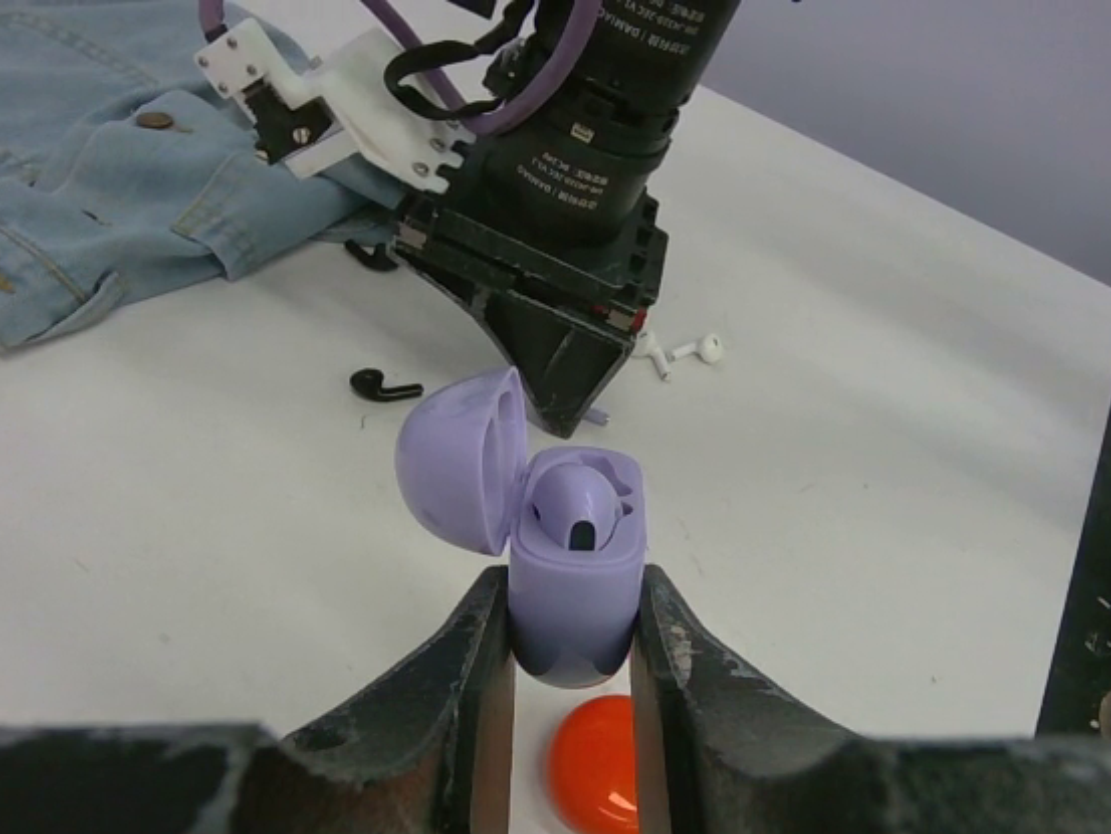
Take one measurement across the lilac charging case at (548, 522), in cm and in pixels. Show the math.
Real span ≈ 4.6 cm
Endpoints: (453, 387), (631, 638)
Span in pixels = √((631 - 453)² + (638 - 387)²) = 308 px
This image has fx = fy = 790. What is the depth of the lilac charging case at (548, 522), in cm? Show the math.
Distance = focal length · real span / span in pixels = 790 · 4.6 / 308 = 11.8 cm
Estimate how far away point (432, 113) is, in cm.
27.4
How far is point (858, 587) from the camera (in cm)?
34.6
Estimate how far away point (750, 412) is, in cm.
40.7
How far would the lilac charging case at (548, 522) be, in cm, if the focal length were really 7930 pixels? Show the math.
Distance = focal length · real span / span in pixels = 7930 · 4.6 / 308 = 118.4 cm
